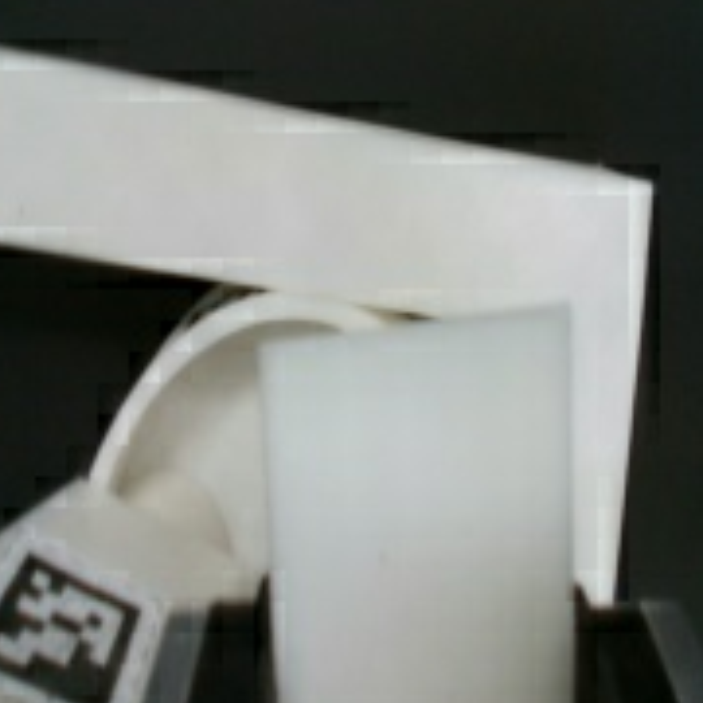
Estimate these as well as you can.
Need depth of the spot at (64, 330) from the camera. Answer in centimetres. 15.7
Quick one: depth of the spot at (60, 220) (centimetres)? 12.4
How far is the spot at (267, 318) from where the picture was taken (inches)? 5.1
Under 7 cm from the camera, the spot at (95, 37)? nope
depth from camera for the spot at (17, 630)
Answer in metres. 0.097
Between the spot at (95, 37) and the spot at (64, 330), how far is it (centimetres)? 4.1
